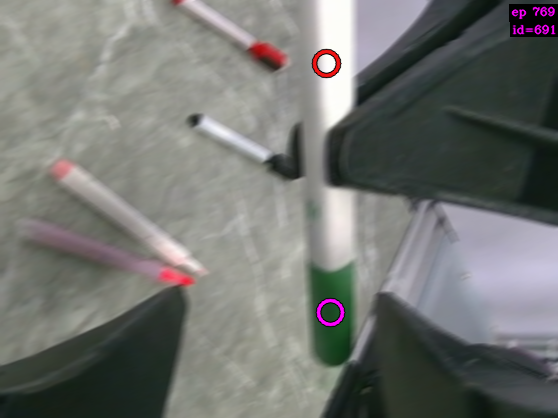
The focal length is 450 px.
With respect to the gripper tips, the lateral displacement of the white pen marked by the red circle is 12 millimeters right.
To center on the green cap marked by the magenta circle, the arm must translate right.
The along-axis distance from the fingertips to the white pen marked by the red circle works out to 10 millimeters.
